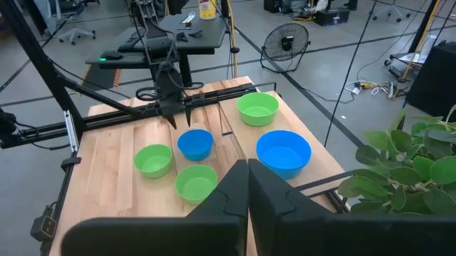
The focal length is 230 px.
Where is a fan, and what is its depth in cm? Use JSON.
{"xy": [287, 42], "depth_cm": 282.9}
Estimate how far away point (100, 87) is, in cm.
283.5
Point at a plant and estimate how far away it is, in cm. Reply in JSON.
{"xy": [404, 184], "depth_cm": 22.8}
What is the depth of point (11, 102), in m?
2.711
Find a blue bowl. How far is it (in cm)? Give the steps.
Location: (283, 151)
Endpoints: (263, 135), (303, 166)
Size in pixels = sqrt((303 - 263)^2 + (166 - 135)^2) = 51 px
True size: about 11.4 cm
Depth = focal length * true size / size in pixels = 230 * 11.4 / 51 = 51.4 cm
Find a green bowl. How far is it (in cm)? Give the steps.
Location: (257, 104)
Endpoints: (238, 109), (277, 109)
Size in pixels = 277 - 238 = 39 px
True size: about 11.3 cm
Depth = focal length * true size / size in pixels = 230 * 11.3 / 39 = 66.6 cm
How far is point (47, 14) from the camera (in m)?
3.995
